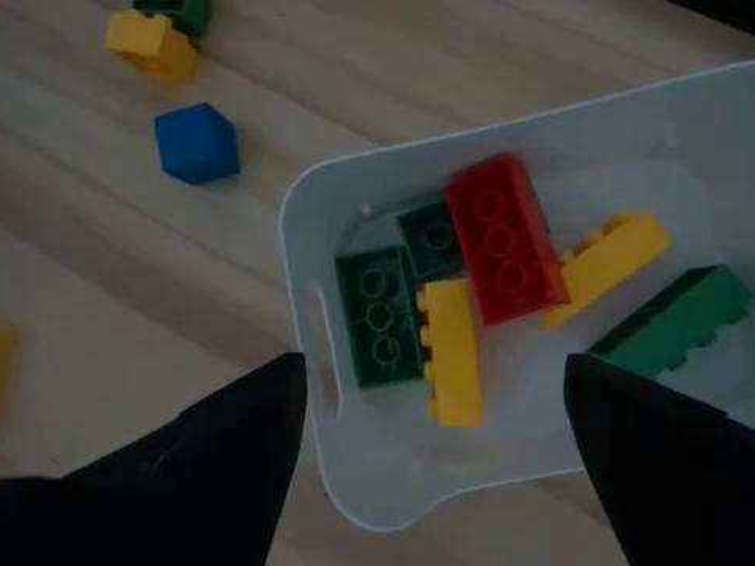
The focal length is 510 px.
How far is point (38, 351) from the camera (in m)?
0.290
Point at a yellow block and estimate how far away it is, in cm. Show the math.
Position in the image: (626, 244)
Edge pixels: (581, 242), (613, 287)
Size in the image = sqrt((613 - 581)^2 + (287 - 242)^2) = 55 px
Real size: about 2.4 cm
Distance = focal length * real size / size in the image = 510 * 2.4 / 55 = 22.3 cm
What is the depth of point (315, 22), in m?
0.281
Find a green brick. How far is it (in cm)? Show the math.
Position in the image: (375, 274)
Edge pixels: (370, 252), (394, 381)
Size in the image = sqrt((394 - 370)^2 + (381 - 252)^2) = 131 px
Real size: about 6.2 cm
Distance = focal length * real size / size in the image = 510 * 6.2 / 131 = 24.1 cm
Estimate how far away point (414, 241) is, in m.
0.241
